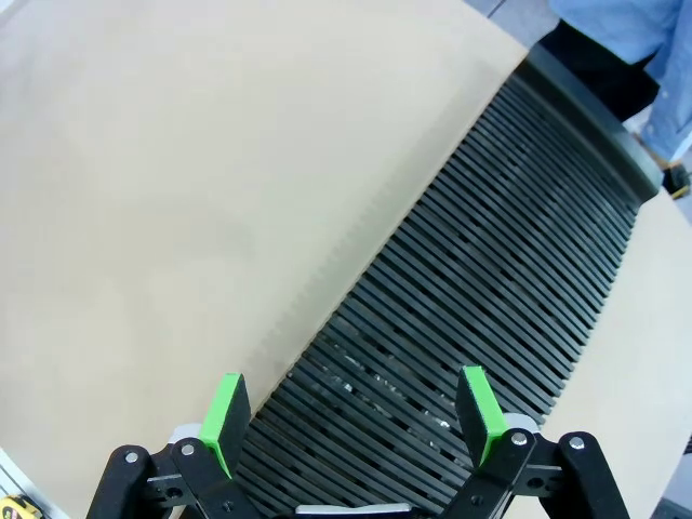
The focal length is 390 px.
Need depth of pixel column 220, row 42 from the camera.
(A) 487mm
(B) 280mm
(B) 280mm
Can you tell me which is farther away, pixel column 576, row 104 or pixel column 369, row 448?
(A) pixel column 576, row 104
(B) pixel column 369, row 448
(A) pixel column 576, row 104
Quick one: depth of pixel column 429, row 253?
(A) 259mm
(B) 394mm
(A) 259mm
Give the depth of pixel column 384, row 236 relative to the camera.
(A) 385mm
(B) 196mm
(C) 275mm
(C) 275mm
